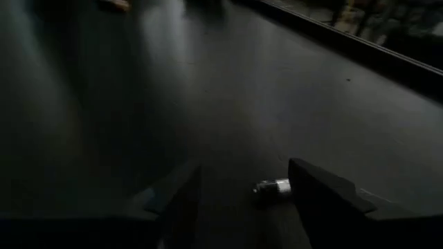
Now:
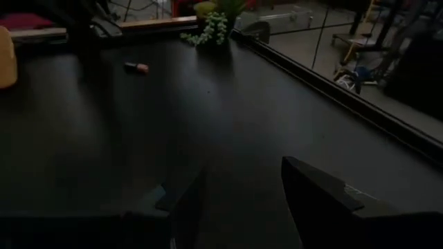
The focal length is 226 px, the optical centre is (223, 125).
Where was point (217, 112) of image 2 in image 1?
[216, 52]
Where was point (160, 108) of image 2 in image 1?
[144, 44]
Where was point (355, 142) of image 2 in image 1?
[384, 89]
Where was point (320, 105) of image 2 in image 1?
[334, 56]
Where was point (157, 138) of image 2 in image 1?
[140, 70]
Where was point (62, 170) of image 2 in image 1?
out of view
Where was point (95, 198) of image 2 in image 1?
[42, 130]
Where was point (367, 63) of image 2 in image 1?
hidden
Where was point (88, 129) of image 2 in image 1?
[39, 55]
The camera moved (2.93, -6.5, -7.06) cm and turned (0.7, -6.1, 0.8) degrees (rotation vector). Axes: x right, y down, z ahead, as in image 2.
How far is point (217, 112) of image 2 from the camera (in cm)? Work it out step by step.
Same point in image 1: (216, 52)
Lens distortion: small
With the camera's turn undone = (216, 52) rotated by (-0.7, 6.1, -0.8) degrees = (239, 55)
Parallax in y = 55 - 112 = -57 px
Pixels from centre = 55 - 125 = -70 px
Depth = (focal length * move down - pixels from centre * move ahead) / parallax = (226 * (-6.5) - (-70) * (-7.06)) / (-57) = (-1469 - 494.2) / (-57) = -1963.2 / (-57) = 34.4 cm
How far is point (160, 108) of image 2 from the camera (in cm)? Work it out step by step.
Same point in image 1: (144, 44)
Lens distortion: small
With the camera's turn undone = (144, 44) rotated by (-0.7, 6.1, -0.8) degrees = (169, 50)
Parallax in y = 50 - 108 = -58 px
Pixels from centre = 50 - 125 = -75 px
Depth = (focal length * move down - pixels from centre * move ahead) / parallax = (226 * (-6.5) - (-75) * (-7.06)) / (-58) = (-1469 - 529.5) / (-58) = -1998.5 / (-58) = 34.5 cm
